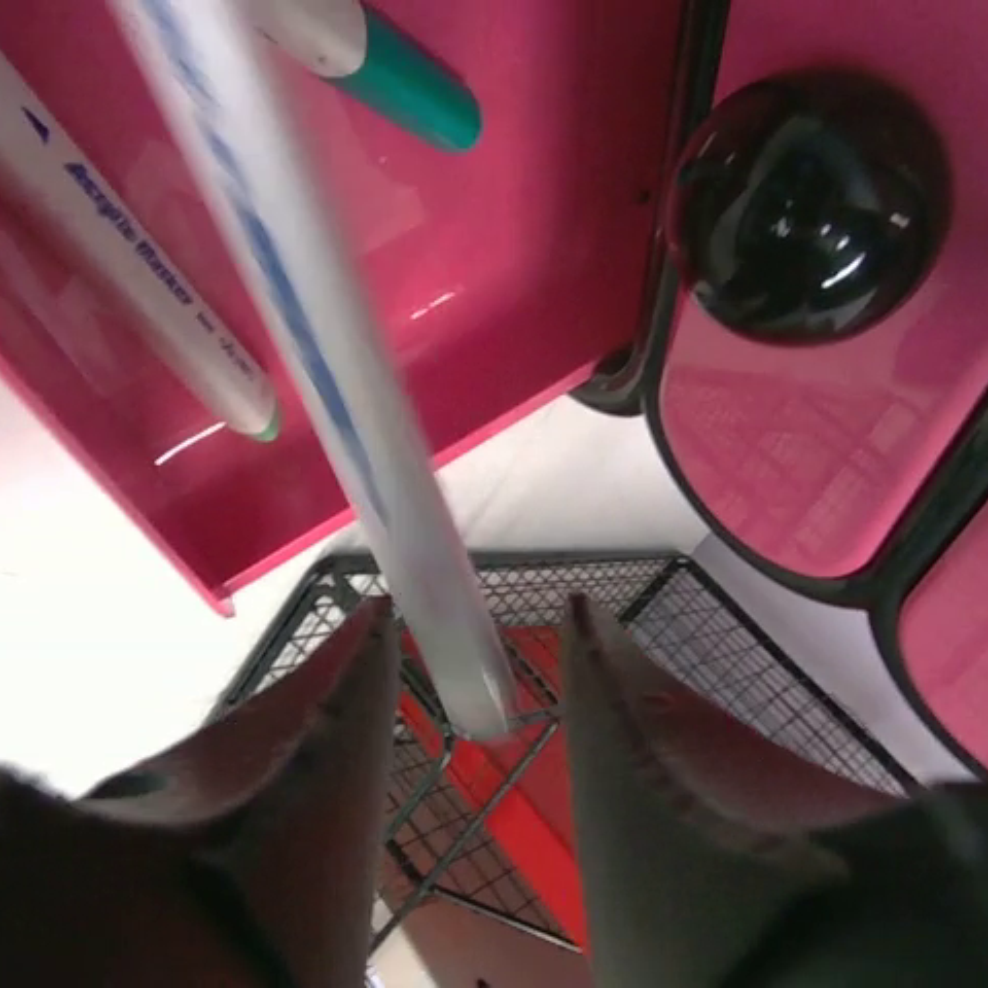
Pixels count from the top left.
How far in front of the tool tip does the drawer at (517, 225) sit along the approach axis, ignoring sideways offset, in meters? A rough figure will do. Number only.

0.09

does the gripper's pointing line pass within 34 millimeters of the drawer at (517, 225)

yes

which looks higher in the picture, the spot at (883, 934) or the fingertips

the fingertips

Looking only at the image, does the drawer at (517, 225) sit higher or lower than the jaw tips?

higher

